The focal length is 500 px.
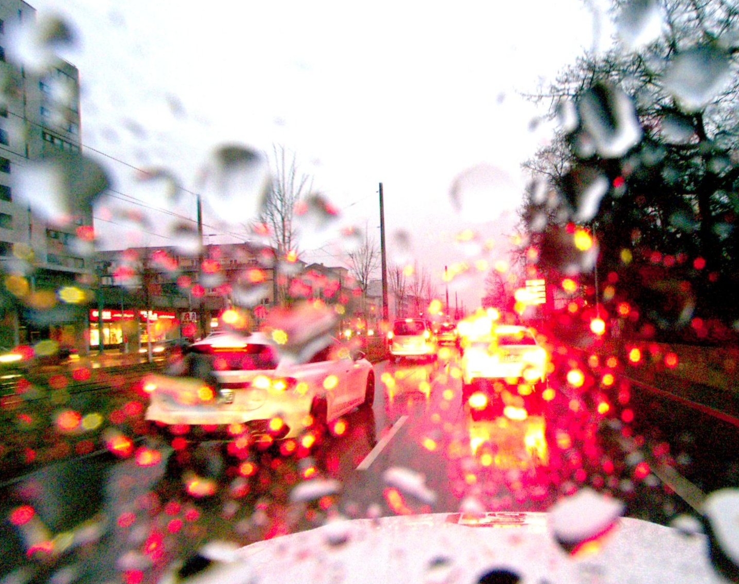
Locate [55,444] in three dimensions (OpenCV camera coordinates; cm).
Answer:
(-373, 189, 711)

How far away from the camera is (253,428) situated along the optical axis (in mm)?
5581

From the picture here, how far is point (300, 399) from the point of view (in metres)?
5.98

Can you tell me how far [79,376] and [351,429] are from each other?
1687 cm

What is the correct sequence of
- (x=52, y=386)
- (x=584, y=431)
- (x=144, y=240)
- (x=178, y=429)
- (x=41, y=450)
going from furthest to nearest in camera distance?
(x=144, y=240) > (x=52, y=386) > (x=584, y=431) > (x=41, y=450) > (x=178, y=429)

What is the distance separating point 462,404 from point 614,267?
10346mm

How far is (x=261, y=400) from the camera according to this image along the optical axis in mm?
5652

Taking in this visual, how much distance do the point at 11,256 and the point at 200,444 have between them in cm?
6351

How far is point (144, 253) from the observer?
28.8 meters

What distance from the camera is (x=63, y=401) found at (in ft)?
39.7

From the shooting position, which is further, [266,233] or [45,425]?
[266,233]

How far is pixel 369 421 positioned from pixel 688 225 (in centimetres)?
1505

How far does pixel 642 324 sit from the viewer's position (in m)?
16.1

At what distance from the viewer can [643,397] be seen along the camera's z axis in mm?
12983

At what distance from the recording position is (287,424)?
570 centimetres

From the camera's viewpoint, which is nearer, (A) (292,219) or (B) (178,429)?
(B) (178,429)

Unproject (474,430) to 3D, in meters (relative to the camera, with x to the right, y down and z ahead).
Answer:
(2.13, 2.73, 9.70)

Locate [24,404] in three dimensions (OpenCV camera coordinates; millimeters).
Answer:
(-6763, 2300, 11897)

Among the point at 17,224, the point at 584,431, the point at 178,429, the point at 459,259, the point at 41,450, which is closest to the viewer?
the point at 178,429

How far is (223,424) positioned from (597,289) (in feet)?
65.4

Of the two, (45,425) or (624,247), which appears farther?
(624,247)

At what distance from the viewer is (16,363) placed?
32.0 metres

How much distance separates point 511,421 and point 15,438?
7.65 metres
